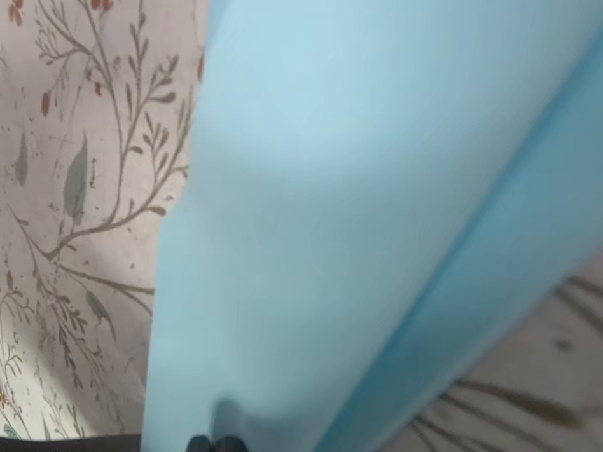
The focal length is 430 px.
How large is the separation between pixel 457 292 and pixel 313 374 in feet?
0.099

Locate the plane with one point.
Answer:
(371,145)

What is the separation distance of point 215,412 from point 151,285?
0.118 feet

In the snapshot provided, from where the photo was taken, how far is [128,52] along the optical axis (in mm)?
100

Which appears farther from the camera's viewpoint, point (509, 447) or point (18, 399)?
point (18, 399)

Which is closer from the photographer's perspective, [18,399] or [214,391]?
[214,391]

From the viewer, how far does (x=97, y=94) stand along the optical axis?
0.366 feet

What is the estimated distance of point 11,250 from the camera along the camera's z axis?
0.178 meters

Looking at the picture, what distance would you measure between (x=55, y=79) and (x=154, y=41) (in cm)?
5.4

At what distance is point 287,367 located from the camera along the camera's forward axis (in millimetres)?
85

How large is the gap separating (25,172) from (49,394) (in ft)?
0.318

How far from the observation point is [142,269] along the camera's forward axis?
0.374ft

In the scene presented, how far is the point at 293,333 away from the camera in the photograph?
0.083 metres

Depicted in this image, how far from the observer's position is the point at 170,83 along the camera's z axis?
93mm

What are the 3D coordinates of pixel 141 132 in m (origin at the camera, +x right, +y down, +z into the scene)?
(-0.041, -0.023, 0.103)

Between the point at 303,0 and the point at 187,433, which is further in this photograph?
the point at 187,433

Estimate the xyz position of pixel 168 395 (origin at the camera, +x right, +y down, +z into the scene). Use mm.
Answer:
(-36, 42, 109)

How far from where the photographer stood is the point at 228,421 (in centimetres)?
9.6
